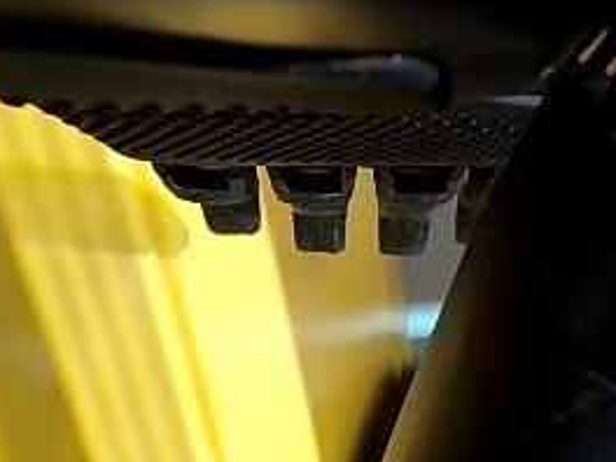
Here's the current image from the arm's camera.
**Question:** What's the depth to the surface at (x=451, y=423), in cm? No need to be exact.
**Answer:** About 7 cm

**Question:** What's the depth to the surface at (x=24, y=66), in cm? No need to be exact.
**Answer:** About 7 cm

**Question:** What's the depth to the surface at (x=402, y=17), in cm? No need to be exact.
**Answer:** About 5 cm

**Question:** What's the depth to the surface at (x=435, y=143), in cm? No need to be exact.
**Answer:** About 8 cm

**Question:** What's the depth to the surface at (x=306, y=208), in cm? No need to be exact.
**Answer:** About 16 cm

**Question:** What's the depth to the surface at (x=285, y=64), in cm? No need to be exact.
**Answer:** About 6 cm

